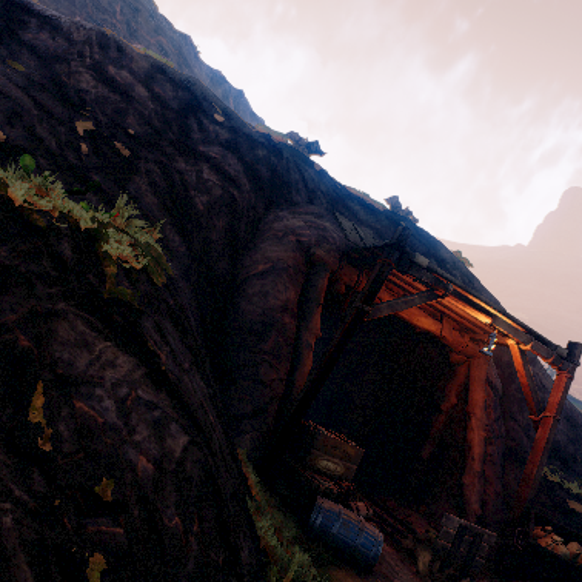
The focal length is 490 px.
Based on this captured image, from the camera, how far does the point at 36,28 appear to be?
11.5 metres

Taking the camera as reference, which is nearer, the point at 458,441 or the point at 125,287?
the point at 125,287

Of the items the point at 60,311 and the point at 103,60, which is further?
the point at 103,60

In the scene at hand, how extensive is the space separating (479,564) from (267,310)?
545 centimetres

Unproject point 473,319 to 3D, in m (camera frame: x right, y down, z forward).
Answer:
(4.01, 0.63, 11.06)

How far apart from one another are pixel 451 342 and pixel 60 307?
9.96 meters

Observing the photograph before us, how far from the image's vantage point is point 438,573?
723 centimetres

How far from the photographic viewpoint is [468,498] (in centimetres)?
1046

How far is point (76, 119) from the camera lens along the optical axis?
9.15m

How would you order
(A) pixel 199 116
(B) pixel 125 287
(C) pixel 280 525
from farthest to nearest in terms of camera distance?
(A) pixel 199 116
(C) pixel 280 525
(B) pixel 125 287

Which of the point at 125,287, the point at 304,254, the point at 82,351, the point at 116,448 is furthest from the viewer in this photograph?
the point at 304,254

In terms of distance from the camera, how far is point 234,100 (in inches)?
1720

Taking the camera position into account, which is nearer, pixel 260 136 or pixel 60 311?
pixel 60 311

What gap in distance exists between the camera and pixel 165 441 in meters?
3.45

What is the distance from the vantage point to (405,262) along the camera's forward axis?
8632mm

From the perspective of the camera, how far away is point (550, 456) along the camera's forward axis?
12.5m

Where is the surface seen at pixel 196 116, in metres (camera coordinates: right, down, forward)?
(-2.38, -4.34, 12.20)

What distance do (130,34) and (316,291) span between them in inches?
1185

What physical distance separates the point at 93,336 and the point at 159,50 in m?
36.3

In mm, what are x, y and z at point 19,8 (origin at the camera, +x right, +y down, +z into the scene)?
(-6680, -6924, 11904)

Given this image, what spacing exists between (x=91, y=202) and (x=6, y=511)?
5586 millimetres

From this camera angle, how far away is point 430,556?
7319 mm

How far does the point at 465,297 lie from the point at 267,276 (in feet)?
12.2
